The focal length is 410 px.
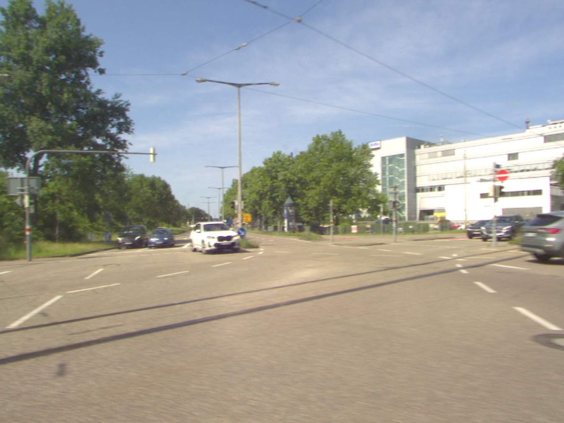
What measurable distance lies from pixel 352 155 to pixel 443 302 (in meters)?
58.5

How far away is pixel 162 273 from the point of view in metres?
12.6

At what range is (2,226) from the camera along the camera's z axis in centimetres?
2574

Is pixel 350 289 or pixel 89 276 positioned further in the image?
pixel 89 276

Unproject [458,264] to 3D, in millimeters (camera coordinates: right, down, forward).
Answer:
(5851, 1718, 14306)

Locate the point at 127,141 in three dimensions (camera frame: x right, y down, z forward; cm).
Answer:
(-1578, -682, 4107)

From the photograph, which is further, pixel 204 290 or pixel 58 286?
pixel 58 286

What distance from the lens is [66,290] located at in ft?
31.1

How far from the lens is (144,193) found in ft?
202

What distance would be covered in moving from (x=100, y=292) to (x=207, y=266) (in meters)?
5.56

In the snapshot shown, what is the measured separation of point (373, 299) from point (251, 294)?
96.5 inches

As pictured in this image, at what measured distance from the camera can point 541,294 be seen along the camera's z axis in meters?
8.50

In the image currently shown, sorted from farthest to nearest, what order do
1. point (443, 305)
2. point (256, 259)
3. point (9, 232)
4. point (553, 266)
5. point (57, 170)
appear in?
point (57, 170) → point (9, 232) → point (256, 259) → point (553, 266) → point (443, 305)

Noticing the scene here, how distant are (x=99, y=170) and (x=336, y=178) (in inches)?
1416

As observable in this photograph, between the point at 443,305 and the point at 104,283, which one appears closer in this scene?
the point at 443,305

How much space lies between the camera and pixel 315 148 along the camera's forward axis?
221ft

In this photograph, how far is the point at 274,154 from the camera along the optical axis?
6789 cm

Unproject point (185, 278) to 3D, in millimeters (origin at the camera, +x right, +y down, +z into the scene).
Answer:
(-2700, 1799, 11286)

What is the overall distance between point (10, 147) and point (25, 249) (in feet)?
52.6

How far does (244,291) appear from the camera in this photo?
905 centimetres

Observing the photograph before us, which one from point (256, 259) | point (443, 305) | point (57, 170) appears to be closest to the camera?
point (443, 305)

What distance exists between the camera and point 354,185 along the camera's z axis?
6407 centimetres

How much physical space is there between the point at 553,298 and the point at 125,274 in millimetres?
10884
